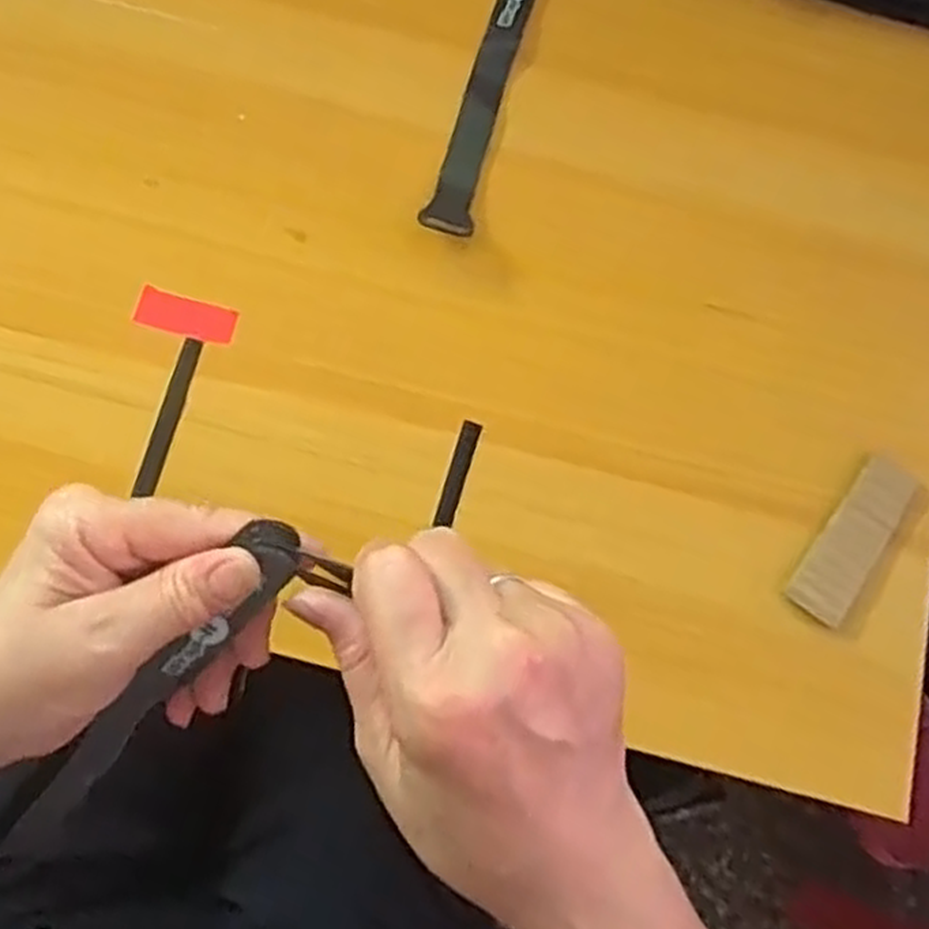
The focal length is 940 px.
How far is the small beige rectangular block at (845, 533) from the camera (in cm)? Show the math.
Endpoints: (902, 467), (807, 617)
True span ≈ 8.3 cm
Span in pixels = √((902 − 807)² + (617 − 467)²) = 178 px
Distance = focal length × true span / span in pixels = 940 × 8.3 / 178 = 43.8 cm
